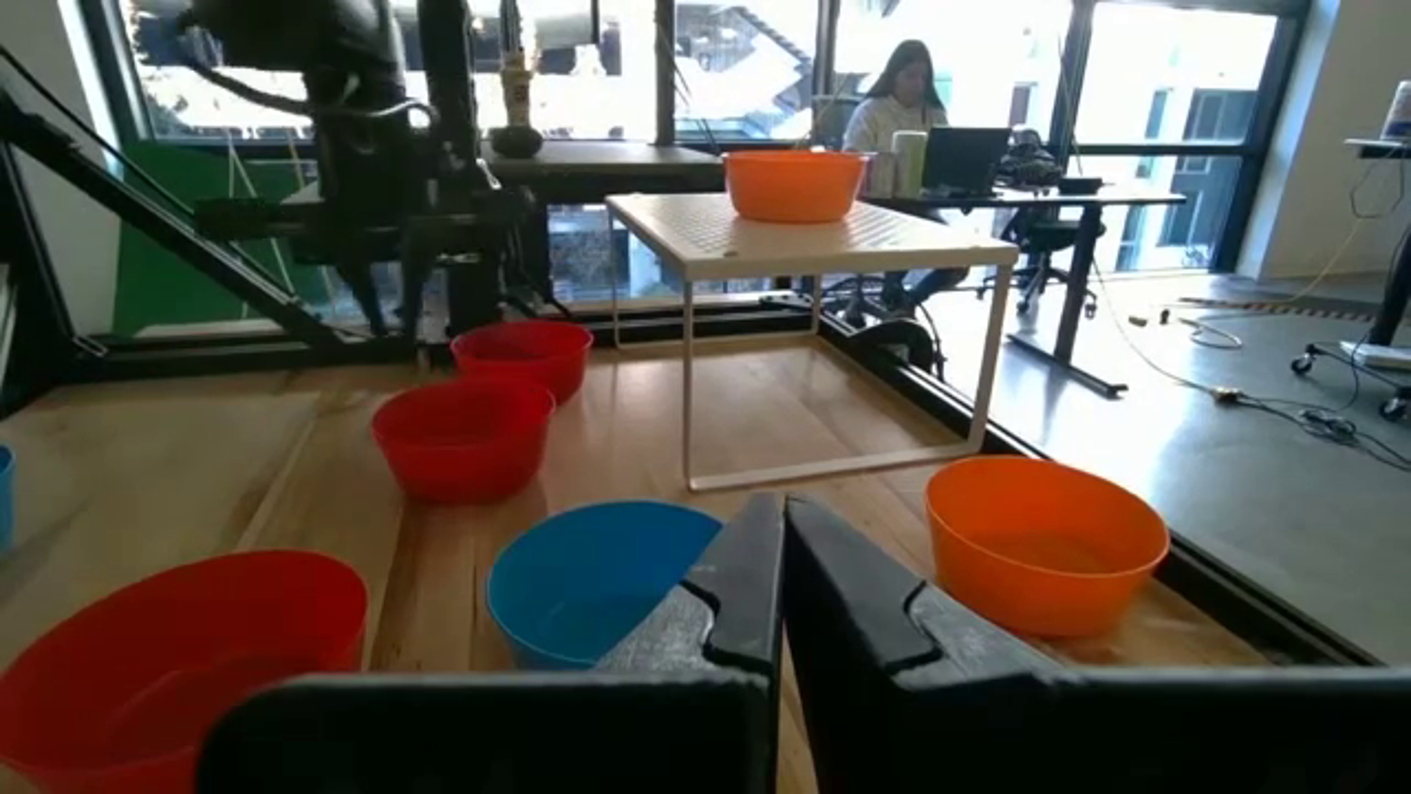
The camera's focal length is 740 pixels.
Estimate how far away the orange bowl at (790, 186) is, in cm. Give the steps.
Real span ≈ 9.8 cm
Edges: (728, 186), (858, 186)
Span in pixels = 858 - 728 = 130 px
Distance = focal length · real span / span in pixels = 740 · 9.8 / 130 = 55.8 cm
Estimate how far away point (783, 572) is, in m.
0.086
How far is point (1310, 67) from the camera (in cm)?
374.9
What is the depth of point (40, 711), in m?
0.264
